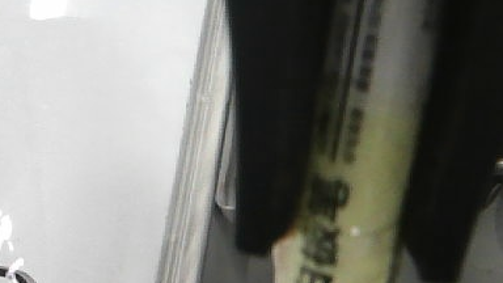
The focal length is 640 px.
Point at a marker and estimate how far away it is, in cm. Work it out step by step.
Pixel: (335, 258)
Endpoints: (290, 233), (396, 252)
Apparent size = √((396 − 290)² + (252 − 233)²) = 108 px
Actual size ≈ 1.4 cm
Depth = focal length × actual size ÷ apparent size = 640 × 1.4 ÷ 108 = 8.3 cm
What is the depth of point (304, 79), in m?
0.073
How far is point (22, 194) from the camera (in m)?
0.246
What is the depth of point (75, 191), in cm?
26.0
